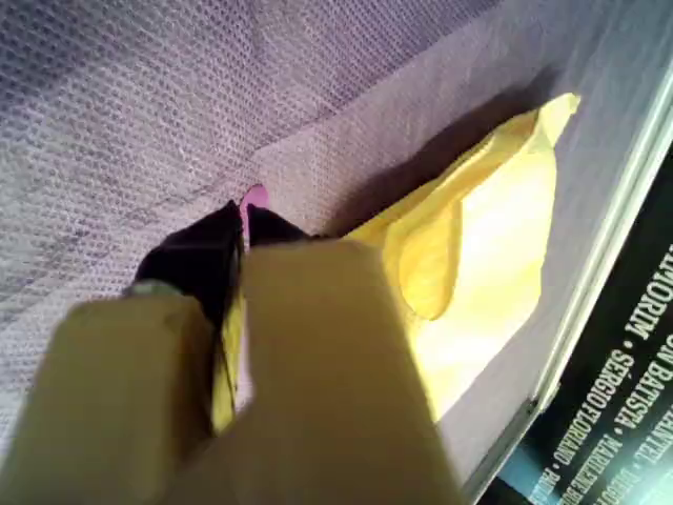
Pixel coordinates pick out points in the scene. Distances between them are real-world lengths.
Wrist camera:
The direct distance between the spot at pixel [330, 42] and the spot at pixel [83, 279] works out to 69 mm.
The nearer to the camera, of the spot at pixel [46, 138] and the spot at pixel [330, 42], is the spot at pixel [46, 138].
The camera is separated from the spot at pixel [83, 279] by 99 mm.
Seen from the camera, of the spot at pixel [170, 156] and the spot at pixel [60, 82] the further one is the spot at pixel [170, 156].
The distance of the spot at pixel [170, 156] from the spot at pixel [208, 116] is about 10 mm.
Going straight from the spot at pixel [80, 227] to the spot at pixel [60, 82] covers 25 mm.
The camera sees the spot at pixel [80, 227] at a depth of 93 mm.
